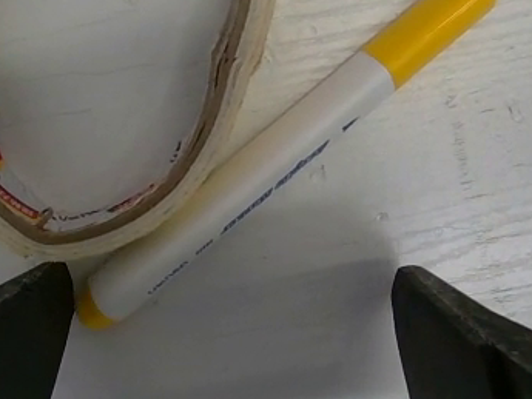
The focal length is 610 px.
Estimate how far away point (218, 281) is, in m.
0.153
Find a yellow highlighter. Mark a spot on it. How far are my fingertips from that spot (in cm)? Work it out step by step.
Where the fingertips would meet: pixel (230, 278), depth ~ 14.9 cm
Yellow highlighter: pixel (272, 159), depth ~ 13.9 cm
Forward = object depth - fingertip depth = 13.9 - 14.9 = -1.0 cm
Right of the fingertips ~ 1.0 cm
Down from the fingertips ~ -2.8 cm
Distance = sqrt(forward**2 + right**2 + down**2) = sqrt((-1.0)**2 + 1.0**2 + (-2.8)**2) = 3.1 cm
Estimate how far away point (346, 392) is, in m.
0.161
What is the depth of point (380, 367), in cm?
16.0
